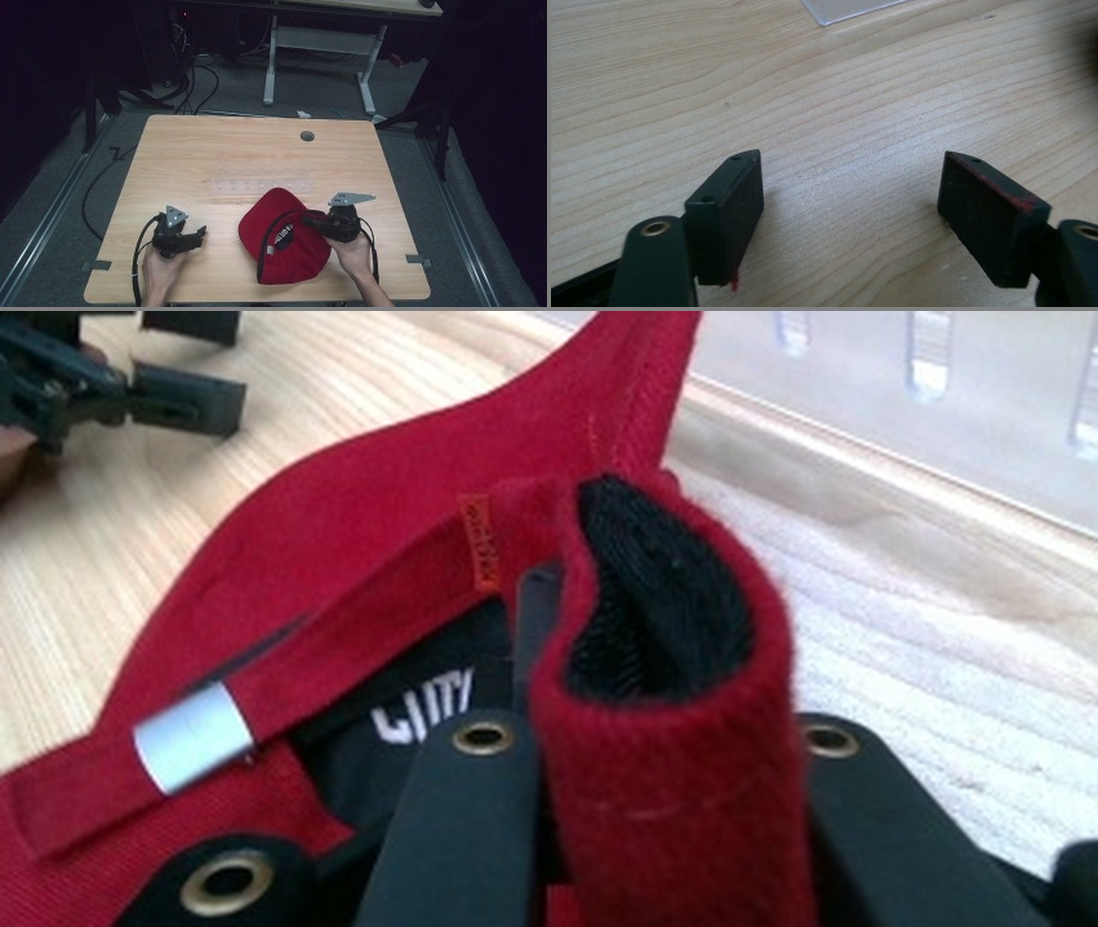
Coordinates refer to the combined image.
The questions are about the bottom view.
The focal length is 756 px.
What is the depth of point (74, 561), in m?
0.30
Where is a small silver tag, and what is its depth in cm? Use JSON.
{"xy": [193, 738], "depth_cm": 19.0}
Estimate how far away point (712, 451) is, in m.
0.23
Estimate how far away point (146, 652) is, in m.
0.23
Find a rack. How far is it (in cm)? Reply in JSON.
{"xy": [995, 354], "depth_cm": 16.6}
